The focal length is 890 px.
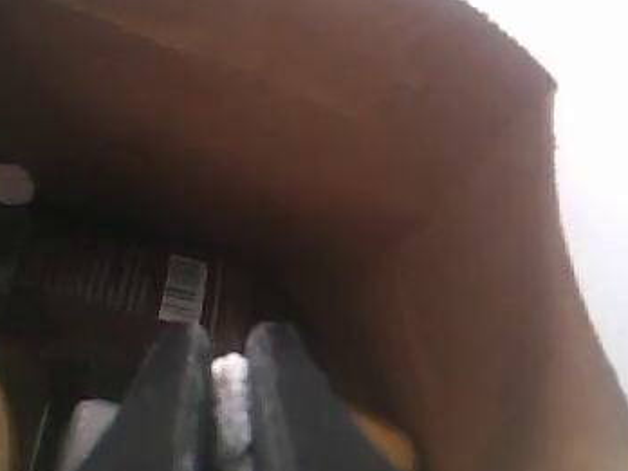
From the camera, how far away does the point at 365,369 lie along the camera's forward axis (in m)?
0.310

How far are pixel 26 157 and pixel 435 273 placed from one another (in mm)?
161

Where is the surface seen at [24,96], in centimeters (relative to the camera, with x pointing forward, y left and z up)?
(27.3, 9.2, 4.4)

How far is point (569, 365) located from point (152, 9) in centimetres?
12.1

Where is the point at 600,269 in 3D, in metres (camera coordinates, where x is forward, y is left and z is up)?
(0.492, -0.148, -0.017)

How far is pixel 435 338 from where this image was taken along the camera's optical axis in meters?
0.252

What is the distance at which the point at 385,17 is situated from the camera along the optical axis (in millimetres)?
184

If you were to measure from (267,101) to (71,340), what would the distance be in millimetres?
136

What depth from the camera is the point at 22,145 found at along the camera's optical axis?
1.014 ft

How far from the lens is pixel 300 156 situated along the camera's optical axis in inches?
9.80

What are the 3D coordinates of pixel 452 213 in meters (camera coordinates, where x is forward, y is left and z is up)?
(0.226, -0.034, 0.006)

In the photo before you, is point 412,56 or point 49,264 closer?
point 412,56

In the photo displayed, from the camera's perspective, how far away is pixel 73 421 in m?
0.288

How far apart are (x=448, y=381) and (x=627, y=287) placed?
0.277 meters

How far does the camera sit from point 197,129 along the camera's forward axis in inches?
10.09

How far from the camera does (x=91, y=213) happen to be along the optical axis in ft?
1.114

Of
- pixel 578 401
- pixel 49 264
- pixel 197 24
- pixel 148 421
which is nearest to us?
pixel 148 421

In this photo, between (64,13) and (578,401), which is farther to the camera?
(64,13)

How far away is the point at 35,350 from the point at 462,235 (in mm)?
165

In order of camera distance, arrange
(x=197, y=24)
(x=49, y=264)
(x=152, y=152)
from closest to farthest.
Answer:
(x=197, y=24) < (x=152, y=152) < (x=49, y=264)

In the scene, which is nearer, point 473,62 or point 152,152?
point 473,62

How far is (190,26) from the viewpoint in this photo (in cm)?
21.0

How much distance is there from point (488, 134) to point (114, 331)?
177 millimetres
